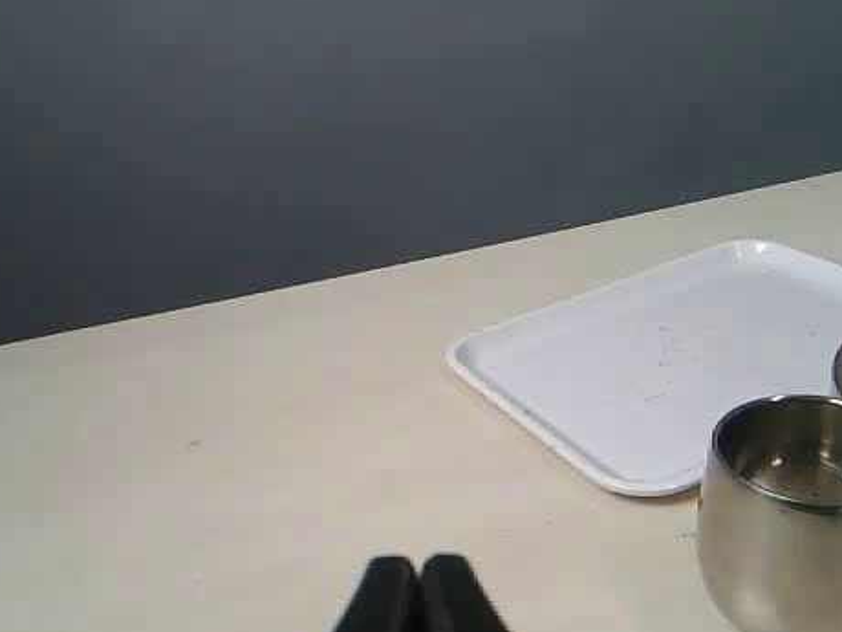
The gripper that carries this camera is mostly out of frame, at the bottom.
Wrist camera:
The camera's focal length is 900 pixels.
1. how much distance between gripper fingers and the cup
23.5 cm
